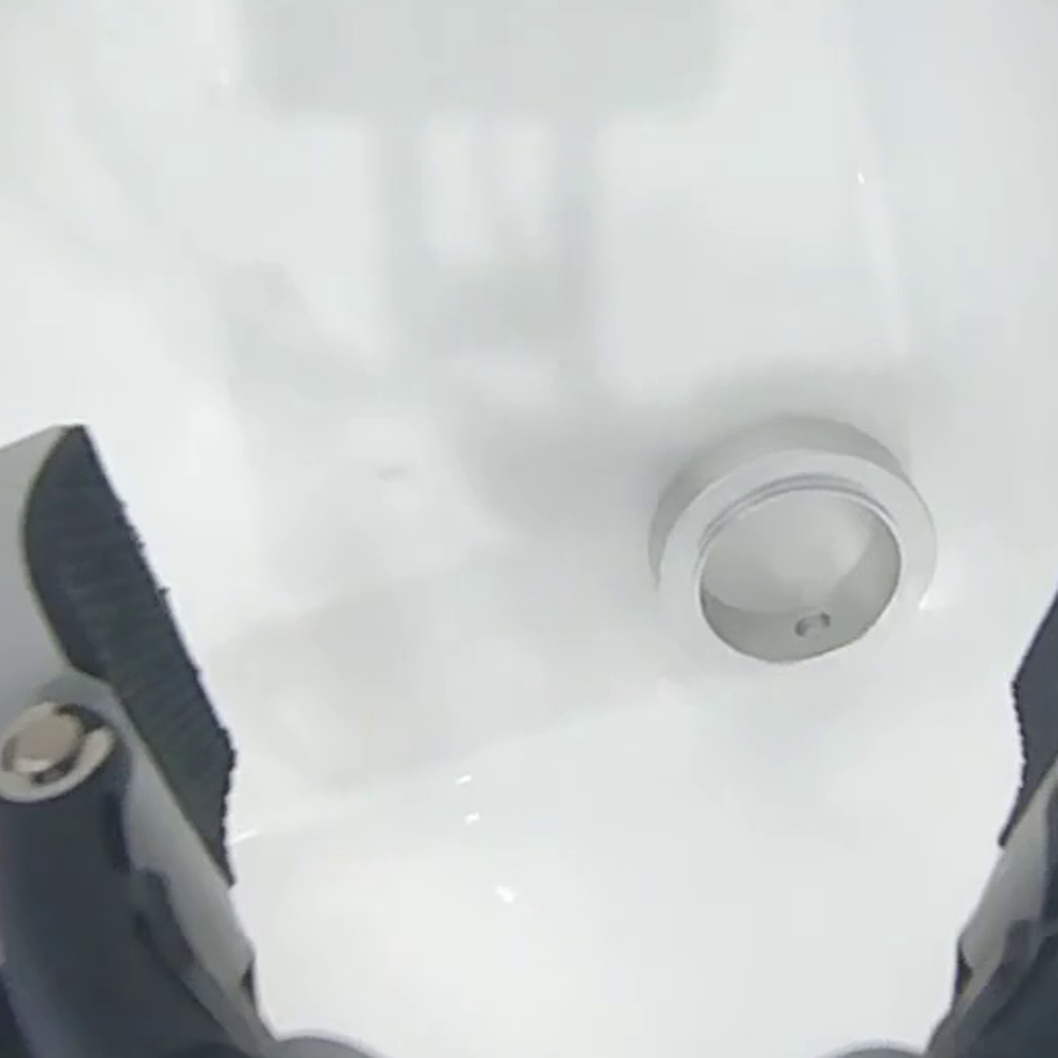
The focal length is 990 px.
The real width of the metal collar is roughly 47mm.
